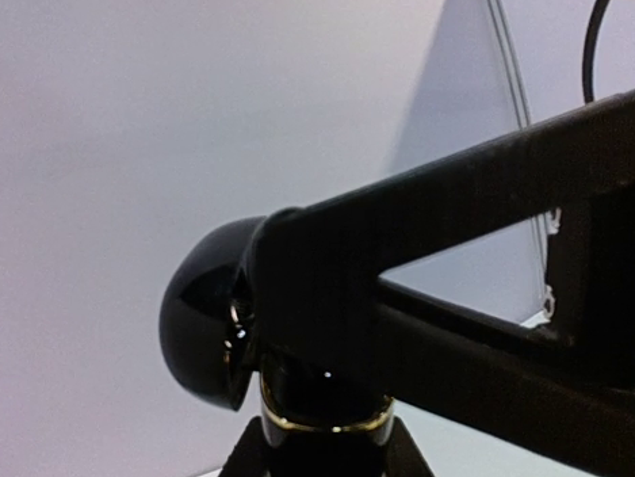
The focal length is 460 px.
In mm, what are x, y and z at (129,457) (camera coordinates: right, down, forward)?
(-272, 322, 587)

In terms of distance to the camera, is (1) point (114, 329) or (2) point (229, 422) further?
(2) point (229, 422)

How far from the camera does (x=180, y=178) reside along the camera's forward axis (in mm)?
616

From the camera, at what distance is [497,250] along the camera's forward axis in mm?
918

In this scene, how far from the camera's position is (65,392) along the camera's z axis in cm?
54.7

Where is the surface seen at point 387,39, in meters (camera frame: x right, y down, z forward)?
(0.127, -0.356, 0.774)

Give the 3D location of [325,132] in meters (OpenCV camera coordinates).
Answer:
(0.013, -0.168, 0.719)

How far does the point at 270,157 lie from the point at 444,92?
1.286ft

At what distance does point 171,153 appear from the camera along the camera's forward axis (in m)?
0.609

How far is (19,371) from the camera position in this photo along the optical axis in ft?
1.697

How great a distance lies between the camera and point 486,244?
0.900 m

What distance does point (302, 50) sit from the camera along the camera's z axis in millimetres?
695

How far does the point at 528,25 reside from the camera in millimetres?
858

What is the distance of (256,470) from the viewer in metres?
0.076

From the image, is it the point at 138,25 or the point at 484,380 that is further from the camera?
the point at 138,25

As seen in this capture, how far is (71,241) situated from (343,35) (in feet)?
1.766

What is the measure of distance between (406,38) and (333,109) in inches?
8.87

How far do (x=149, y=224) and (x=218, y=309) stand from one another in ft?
1.887

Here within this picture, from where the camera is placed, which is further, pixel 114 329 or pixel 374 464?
pixel 114 329

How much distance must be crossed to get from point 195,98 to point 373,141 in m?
0.305

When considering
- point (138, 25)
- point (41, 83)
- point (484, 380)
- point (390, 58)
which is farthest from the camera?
point (390, 58)

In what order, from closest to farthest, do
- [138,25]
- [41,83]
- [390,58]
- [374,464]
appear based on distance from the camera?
[374,464], [41,83], [138,25], [390,58]
